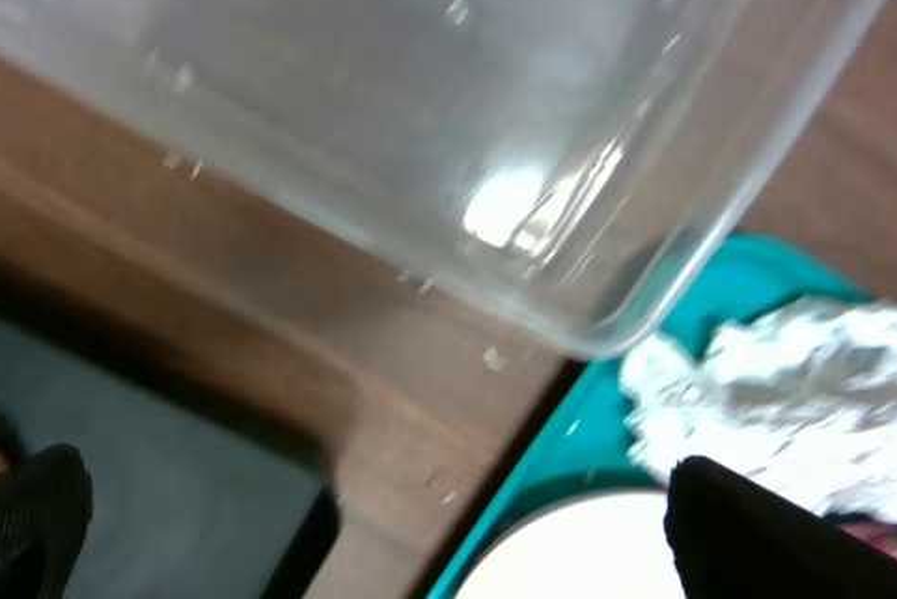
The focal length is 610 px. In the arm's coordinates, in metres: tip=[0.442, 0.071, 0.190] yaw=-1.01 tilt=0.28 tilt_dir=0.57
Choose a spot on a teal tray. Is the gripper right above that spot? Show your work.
Teal tray: at (761, 273)
Spot straight below the gripper: (379, 265)
Error right in the image ≈ 0.176 m
Error up in the image ≈ 0.000 m
Image right, in the arm's axes = (cos(yaw), sin(yaw)) = (cos(-1.01), sin(-1.01)) = (0.532, -0.847)
Image up, in the arm's axes = (-sin(yaw), cos(yaw)) = (0.847, 0.532)
Move = error right × image right + error up × image up = 0.176 × (0.532, -0.847) + 0.000 × (0.847, 0.532) = (0.094, -0.149) m
Goal = tip + move = (0.442, 0.071) + (0.094, -0.149) = (0.536, -0.078) m
Distance to move = √(0.094² + (-0.149)²) = 0.176 m
Lined up (within 0.02 m)? 0.176 ≥ 0.02, so no
